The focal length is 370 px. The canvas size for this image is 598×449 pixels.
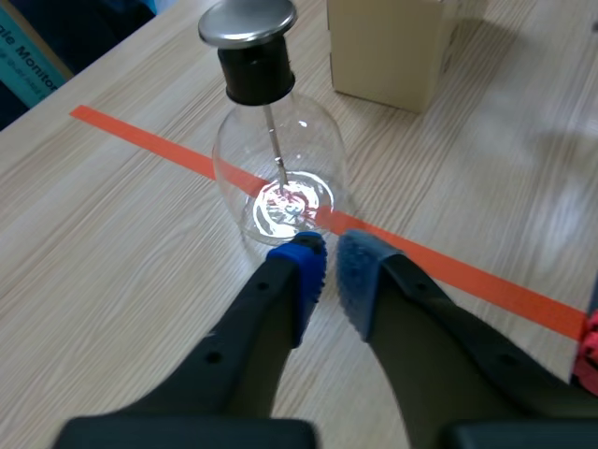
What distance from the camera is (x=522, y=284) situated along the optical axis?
242mm

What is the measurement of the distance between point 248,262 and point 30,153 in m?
0.30

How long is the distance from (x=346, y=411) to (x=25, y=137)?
443 mm

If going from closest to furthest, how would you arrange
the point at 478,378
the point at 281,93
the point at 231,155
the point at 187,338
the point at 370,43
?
1. the point at 478,378
2. the point at 281,93
3. the point at 231,155
4. the point at 187,338
5. the point at 370,43

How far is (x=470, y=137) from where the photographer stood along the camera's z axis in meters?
0.32

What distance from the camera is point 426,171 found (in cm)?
30.6

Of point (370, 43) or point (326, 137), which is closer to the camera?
point (326, 137)

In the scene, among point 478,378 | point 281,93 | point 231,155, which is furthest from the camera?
point 231,155

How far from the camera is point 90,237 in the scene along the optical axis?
12.41 inches

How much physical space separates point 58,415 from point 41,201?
0.21 meters

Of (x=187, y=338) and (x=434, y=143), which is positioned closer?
(x=187, y=338)

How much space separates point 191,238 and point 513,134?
11.27 inches

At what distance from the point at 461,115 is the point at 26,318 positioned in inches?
15.87

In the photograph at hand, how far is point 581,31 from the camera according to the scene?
0.37 metres

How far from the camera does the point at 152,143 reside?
1.212ft

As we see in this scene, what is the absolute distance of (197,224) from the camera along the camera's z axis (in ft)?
1.00

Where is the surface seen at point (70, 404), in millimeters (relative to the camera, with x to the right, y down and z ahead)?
(-155, 115, 243)

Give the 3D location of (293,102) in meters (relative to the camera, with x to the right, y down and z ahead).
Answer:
(-0.005, -0.076, 0.216)

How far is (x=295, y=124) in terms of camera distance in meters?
0.22

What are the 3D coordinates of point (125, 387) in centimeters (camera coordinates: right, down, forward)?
(-11.8, 10.4, 24.3)

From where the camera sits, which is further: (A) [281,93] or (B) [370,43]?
(B) [370,43]

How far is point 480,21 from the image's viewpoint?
40.1 centimetres

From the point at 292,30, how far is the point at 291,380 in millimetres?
404
